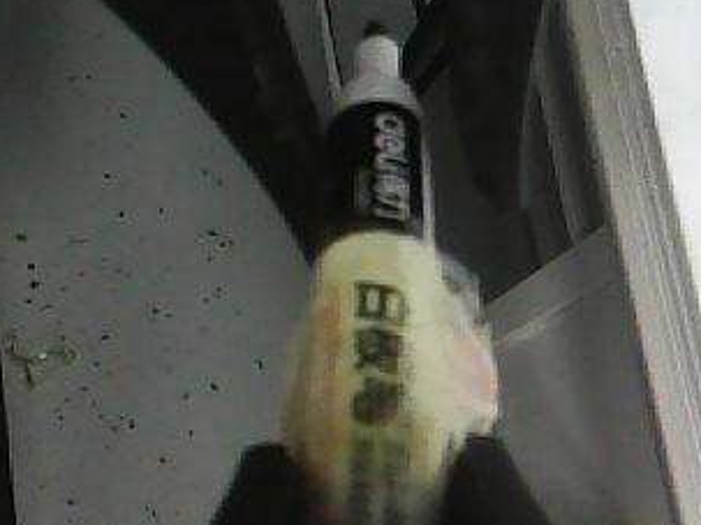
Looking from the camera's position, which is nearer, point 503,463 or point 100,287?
point 503,463

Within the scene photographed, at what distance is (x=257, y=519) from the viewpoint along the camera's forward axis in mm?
95

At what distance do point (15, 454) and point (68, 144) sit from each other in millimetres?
305

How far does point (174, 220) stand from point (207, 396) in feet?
0.586

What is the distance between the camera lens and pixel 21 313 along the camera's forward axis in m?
1.073

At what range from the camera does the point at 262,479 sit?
10.2 cm

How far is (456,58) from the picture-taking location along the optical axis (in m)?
0.147

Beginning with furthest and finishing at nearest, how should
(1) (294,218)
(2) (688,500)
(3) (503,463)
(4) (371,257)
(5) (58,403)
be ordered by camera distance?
1. (5) (58,403)
2. (2) (688,500)
3. (1) (294,218)
4. (4) (371,257)
5. (3) (503,463)

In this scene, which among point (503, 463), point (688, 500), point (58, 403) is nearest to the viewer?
point (503, 463)

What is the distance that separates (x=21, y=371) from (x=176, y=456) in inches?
6.42

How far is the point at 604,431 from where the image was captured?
44.2 cm

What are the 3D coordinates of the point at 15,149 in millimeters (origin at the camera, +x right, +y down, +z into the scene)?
(-329, -112, 1118)

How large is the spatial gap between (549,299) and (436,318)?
1.140ft

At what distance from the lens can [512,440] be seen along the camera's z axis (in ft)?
1.765

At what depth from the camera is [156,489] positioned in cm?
105.6

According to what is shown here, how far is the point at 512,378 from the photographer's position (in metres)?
0.528

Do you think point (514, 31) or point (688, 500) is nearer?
point (514, 31)

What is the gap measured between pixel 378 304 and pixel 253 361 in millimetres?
991

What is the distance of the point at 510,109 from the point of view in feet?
0.479

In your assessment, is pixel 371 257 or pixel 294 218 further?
pixel 294 218

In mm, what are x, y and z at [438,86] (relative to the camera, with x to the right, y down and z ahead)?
(48, -96, 614)

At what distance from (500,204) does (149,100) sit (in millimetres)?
1038

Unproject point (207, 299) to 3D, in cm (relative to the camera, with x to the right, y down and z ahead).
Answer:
(-14.1, 3.6, 111.3)
